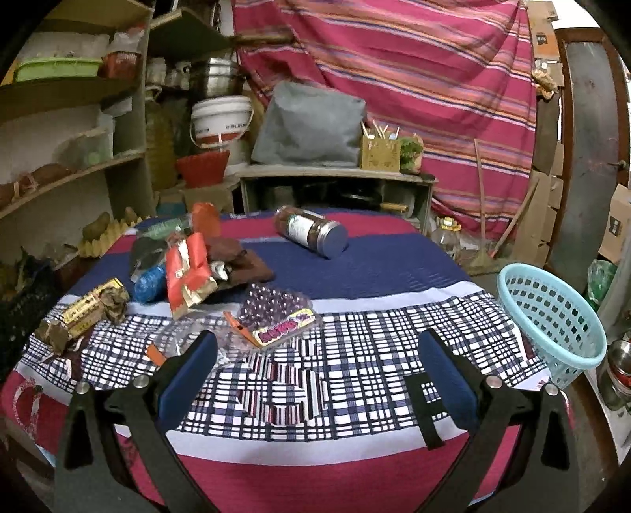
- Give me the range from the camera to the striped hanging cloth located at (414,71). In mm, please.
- 902 mm
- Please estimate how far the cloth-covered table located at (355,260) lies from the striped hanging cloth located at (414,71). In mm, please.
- 1195 mm
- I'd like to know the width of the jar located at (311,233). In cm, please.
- 5.9 cm
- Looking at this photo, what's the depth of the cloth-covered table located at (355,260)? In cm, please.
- 37.7 cm
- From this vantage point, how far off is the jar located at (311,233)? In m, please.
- 0.379 m
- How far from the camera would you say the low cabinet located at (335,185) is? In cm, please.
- 98.7 cm
